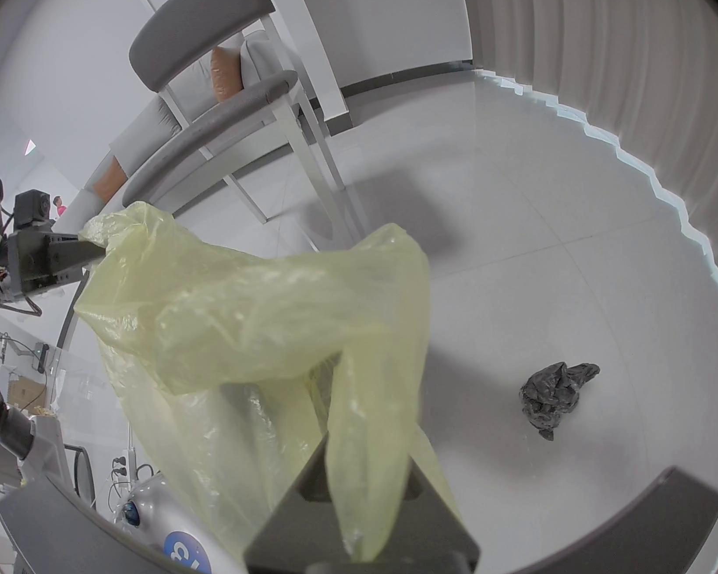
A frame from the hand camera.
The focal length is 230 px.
Question: So how far away from us is pixel (551, 337) in this picture?
Answer: approx. 36.7 centimeters

Question: How far is pixel (392, 208) away from pixel (479, 337)?
Answer: approx. 44.6 centimeters

Question: Distance from camera: which is greater, pixel (392, 208) or pixel (484, 384)?
Answer: pixel (392, 208)

Question: How far off is pixel (439, 370) from whoever took this picture?
Answer: approx. 41.3 centimeters

Question: Which of the two, pixel (197, 206) or pixel (532, 253), is further from the camera?
Answer: pixel (197, 206)

Question: Calculate the distance from pixel (484, 384) to pixel (551, 337).
Answer: approx. 17.2 centimeters

